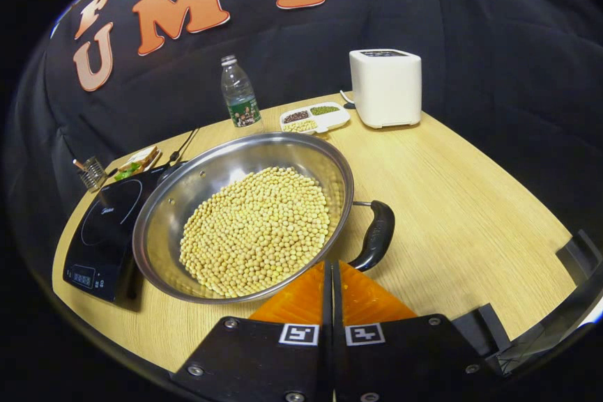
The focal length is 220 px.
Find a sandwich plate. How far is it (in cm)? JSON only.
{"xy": [138, 161], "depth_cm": 43.8}
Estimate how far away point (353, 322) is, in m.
0.07
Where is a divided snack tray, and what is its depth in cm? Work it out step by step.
Position in the image: (314, 118)
Edges: (280, 126), (348, 112)
Span in the image = √((348 − 280)² + (126 − 112)²) = 69 px
True span ≈ 16.6 cm
Depth = focal length × true span ÷ span in the image = 220 × 16.6 ÷ 69 = 52.9 cm
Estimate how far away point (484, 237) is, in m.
0.20
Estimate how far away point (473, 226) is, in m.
0.22
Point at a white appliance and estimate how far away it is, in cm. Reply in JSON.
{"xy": [385, 86], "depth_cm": 38.2}
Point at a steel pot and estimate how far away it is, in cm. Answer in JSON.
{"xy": [160, 233], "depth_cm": 22.9}
